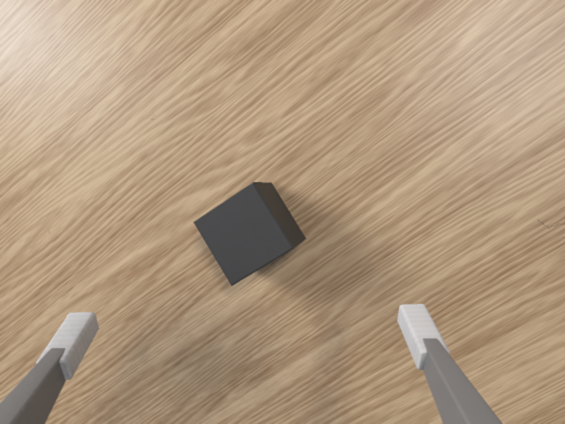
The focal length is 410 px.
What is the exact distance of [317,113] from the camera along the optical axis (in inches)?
9.73

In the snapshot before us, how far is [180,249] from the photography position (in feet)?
0.90

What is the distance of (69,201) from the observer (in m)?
0.29

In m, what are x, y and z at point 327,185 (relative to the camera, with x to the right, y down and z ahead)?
(0.028, -0.016, 0.248)

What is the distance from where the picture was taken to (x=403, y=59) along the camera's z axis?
0.769 ft

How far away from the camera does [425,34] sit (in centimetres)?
23.1

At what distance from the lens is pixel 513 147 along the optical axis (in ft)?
0.74

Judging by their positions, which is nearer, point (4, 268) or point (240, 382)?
point (240, 382)

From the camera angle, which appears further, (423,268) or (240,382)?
(240,382)

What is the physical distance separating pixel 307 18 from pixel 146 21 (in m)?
0.11

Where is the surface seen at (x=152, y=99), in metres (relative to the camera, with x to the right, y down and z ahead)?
(-0.086, -0.075, 0.270)

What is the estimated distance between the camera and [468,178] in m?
0.23

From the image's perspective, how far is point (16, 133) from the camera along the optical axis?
0.970 feet

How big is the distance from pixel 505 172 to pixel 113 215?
0.25m

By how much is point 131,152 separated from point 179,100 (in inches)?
1.94

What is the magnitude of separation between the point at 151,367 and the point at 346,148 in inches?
7.83

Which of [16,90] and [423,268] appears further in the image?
[16,90]
